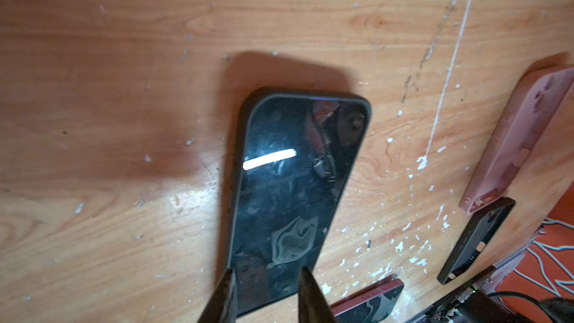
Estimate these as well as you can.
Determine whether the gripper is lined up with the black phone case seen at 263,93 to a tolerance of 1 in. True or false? false
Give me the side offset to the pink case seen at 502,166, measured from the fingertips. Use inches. It's 10.5 in right.
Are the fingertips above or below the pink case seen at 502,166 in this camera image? In the camera image, the fingertips are below the pink case seen at 502,166.
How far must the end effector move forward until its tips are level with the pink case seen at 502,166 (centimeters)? 14.7 cm from the fingertips.
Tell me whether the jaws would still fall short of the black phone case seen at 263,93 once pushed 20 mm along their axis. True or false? true
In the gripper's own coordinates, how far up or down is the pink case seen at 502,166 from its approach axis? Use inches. You'd move 1.3 in down.
